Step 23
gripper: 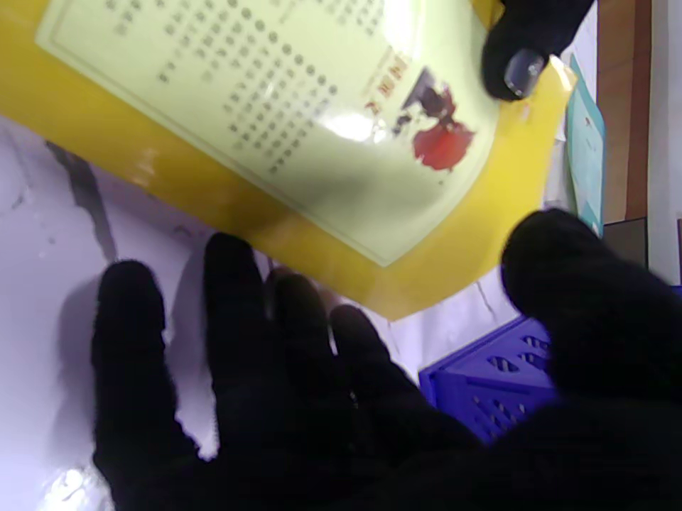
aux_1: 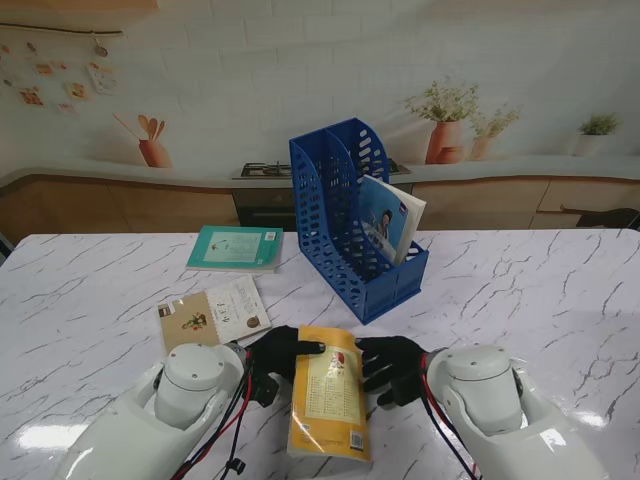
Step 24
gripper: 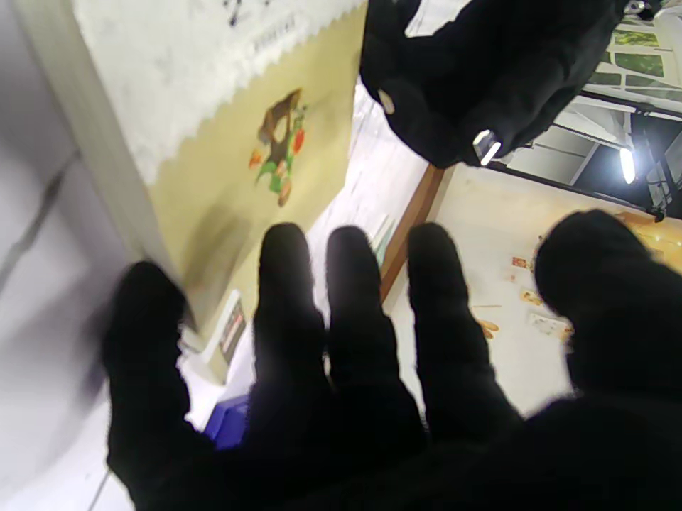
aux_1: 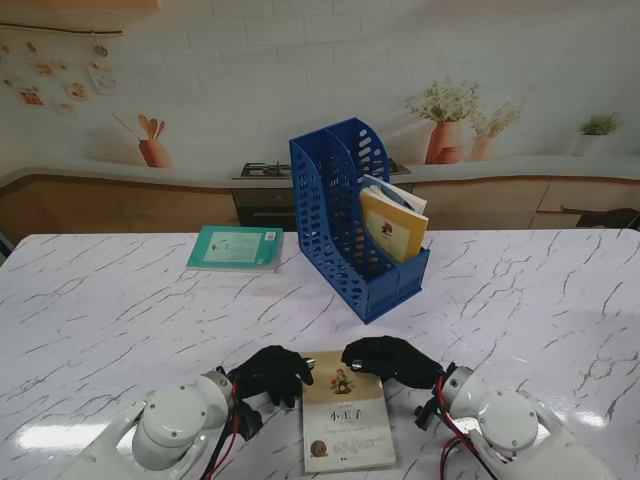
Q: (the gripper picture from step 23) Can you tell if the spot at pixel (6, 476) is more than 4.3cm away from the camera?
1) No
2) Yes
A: 2
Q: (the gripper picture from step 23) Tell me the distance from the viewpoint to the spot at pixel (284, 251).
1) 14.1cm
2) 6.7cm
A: 1
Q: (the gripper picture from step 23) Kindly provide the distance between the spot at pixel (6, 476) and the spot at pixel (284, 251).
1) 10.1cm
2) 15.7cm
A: 1
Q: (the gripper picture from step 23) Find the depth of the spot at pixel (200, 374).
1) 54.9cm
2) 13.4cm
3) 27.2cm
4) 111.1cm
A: 2
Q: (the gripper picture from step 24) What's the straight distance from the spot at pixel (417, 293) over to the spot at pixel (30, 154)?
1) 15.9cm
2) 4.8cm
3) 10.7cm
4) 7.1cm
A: 3
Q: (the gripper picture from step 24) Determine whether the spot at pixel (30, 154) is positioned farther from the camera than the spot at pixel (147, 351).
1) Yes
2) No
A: 2
